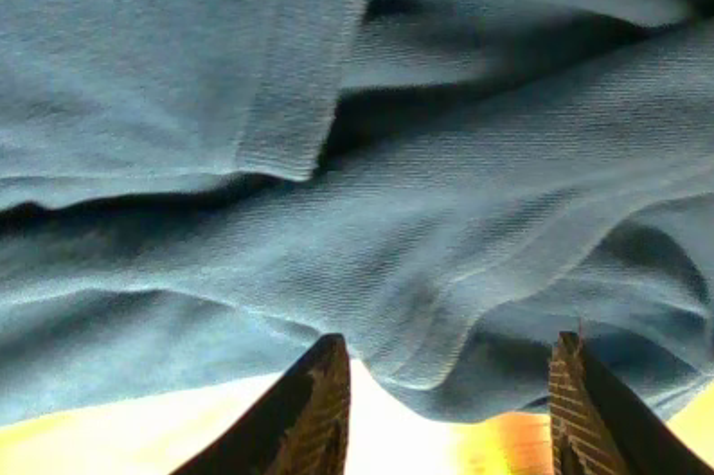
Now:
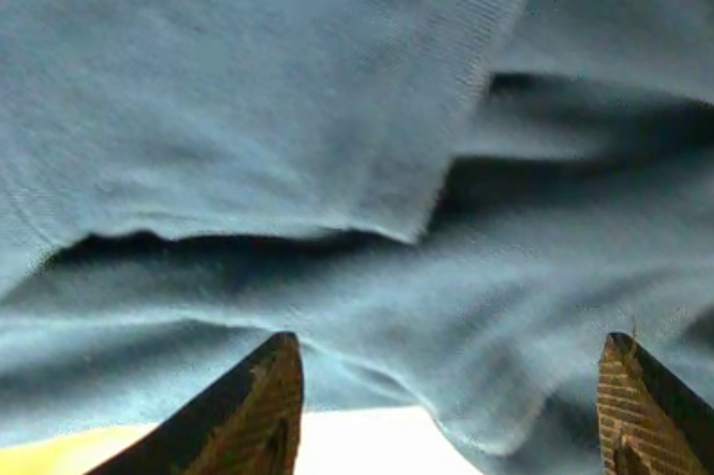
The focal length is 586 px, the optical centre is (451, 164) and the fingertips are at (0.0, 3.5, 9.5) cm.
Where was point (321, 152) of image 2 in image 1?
[198, 95]
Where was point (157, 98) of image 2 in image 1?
[1, 46]
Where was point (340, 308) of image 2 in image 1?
[245, 260]
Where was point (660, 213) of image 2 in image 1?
[555, 129]
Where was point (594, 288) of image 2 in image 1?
[501, 212]
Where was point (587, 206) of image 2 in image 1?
[482, 128]
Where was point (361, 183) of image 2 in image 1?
[247, 125]
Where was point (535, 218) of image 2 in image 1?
[430, 145]
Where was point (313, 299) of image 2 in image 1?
[215, 253]
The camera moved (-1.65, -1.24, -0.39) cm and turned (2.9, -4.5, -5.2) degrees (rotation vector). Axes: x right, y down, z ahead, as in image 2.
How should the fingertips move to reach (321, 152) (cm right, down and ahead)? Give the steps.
Match in image 1: (198, 95)
Lens distortion: small
With the camera's turn undone = (198, 95) rotated by (-2.9, 4.5, 5.2) degrees = (258, 107)
Disparity in x = 258 - 321 = -63 px
Pixels from centre = 258 - 451 = -193 px
Depth = (focal length · move right - pixels from centre · move ahead) / disparity = (586 · (-1.65) - (-193) · (-0.39)) / (-63) = (-966.9 - 75.27) / (-63) = -1042.17 / (-63) = 16.5 cm
Right of the camera = (x - centre x) · depth / focal length = (321 - 451) · 16.5 / 586 = -3.7 cm
Down from the camera = (y - centre y) · depth / focal length = (152 - 164) · 16.5 / 586 = -0.3 cm
Offset = (right, down, depth) - fingertips = (-3.7, -0.3, 16.5) - (0.0, 3.5, 9.5) = (-3.7, -3.8, 7.0) cm
Between the fingers? no
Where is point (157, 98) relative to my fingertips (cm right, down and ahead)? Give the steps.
Match in image 1: (1, 46)
Lens distortion: small
With the camera's turn undone = (1, 46) rotated by (-2.9, 4.5, 5.2) degrees = (84, 46)
Disparity in x = 84 - 157 = -73 px
Pixels from centre = 84 - 451 = -367 px
Depth = (focal length · move right - pixels from centre · move ahead) / disparity = (586 · (-1.65) - (-367) · (-0.39)) / (-73) = (-966.9 - 143.13) / (-73) = -1110.03 / (-73) = 15.2 cm
Right of the camera = (x - centre x) · depth / focal length = (157 - 451) · 15.2 / 586 = -7.6 cm
Down from the camera = (y - centre y) · depth / focal length = (98 - 164) · 15.2 / 586 = -1.7 cm
Offset = (right, down, depth) - fingertips = (-7.6, -1.7, 15.2) - (0.0, 3.5, 9.5) = (-7.6, -5.2, 5.7) cm
Between the fingers? no
